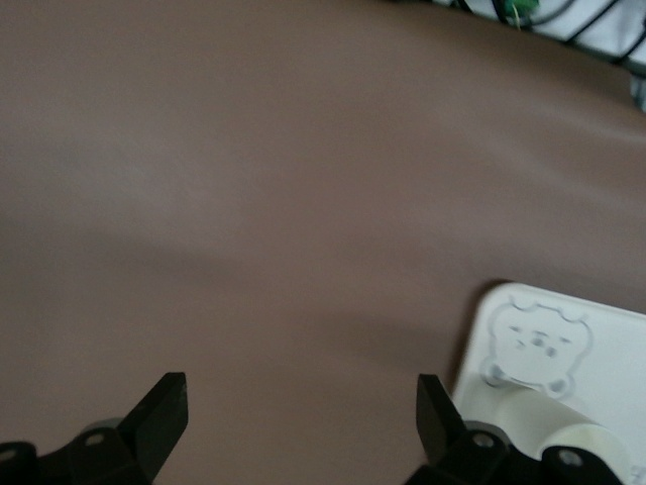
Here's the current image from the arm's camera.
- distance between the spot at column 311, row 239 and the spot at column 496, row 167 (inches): 7.2
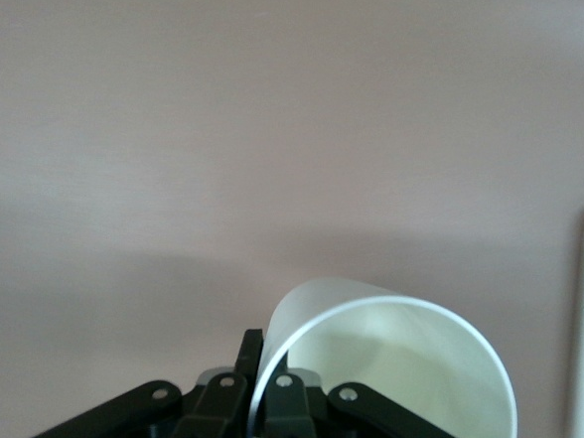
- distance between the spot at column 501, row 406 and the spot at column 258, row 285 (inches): 7.2
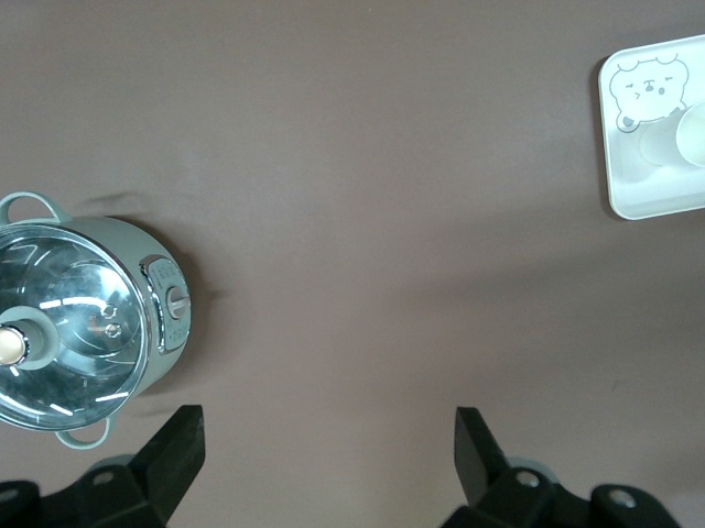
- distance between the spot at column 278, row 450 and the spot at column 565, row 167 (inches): 22.8
